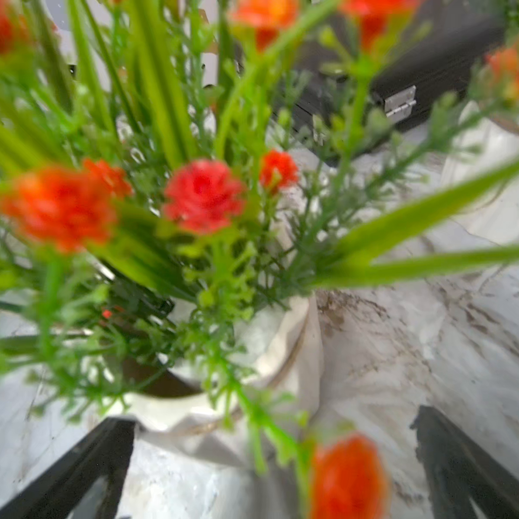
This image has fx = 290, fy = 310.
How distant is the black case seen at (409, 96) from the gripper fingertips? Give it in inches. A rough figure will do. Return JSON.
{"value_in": 10}

